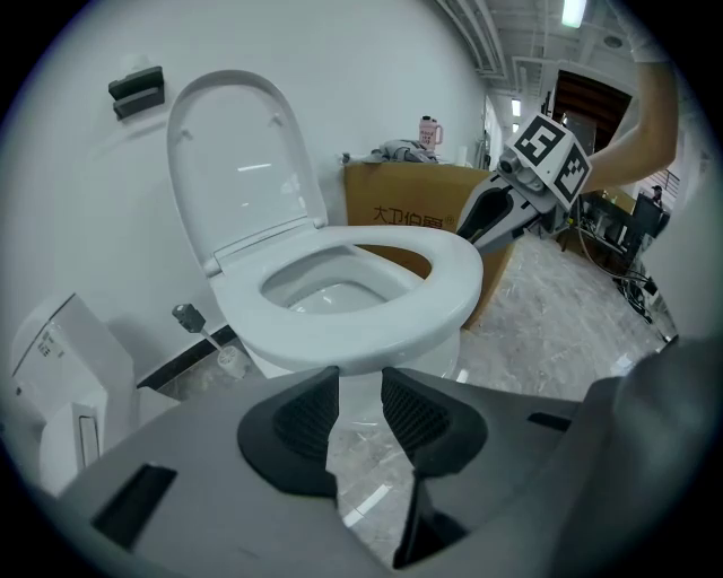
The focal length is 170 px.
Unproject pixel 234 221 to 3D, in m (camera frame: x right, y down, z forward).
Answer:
(-0.330, -0.171, 0.372)

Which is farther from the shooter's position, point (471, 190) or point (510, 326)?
point (510, 326)

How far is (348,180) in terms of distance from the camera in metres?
0.785

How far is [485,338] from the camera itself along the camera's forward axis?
65.7 cm

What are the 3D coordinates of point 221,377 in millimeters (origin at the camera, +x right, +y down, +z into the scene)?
(-597, 395, 563)

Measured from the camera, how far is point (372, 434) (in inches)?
17.24

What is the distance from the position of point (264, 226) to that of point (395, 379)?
508mm

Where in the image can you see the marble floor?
(542,327)

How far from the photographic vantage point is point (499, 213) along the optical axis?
0.644ft

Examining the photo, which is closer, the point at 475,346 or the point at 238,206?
the point at 238,206

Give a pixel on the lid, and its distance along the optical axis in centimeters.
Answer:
(237,158), 32.4 centimeters

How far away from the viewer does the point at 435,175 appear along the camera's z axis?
1.630 ft

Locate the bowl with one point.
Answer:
(329, 297)

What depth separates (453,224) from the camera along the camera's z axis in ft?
1.779

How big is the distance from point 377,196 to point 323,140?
37.3 centimetres

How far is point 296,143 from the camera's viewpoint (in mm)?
397

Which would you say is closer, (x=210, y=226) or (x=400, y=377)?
(x=400, y=377)

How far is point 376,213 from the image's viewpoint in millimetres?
775

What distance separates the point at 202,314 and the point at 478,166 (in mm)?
4079

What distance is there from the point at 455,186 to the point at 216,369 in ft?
3.947
